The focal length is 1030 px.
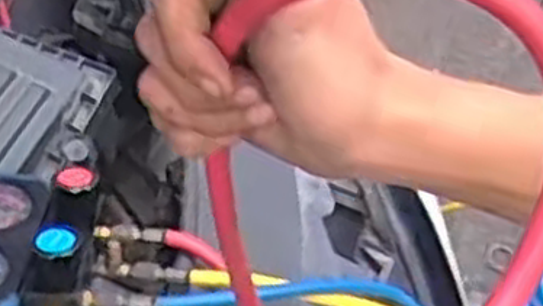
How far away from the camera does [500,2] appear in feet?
0.96

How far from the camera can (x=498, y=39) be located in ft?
6.36

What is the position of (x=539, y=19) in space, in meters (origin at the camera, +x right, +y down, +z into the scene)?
(0.077, -0.038, 0.289)

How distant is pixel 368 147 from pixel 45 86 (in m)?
0.54

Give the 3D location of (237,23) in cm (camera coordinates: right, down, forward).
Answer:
(-1.1, -4.3, 34.1)

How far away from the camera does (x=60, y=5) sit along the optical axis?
1.12m

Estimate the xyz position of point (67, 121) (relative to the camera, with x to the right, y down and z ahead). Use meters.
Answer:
(-0.169, -0.027, 0.864)

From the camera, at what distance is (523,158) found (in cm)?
37.7

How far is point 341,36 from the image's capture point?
34.6cm

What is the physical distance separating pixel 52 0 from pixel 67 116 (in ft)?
0.97

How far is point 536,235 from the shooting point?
31.7cm

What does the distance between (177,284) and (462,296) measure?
0.29m

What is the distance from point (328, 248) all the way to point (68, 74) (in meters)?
0.26

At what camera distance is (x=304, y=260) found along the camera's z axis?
0.80 meters

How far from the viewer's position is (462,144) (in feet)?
1.22

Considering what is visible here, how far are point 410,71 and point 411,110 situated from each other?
1.4 cm

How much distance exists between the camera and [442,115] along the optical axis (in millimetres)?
368

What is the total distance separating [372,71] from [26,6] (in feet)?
2.75
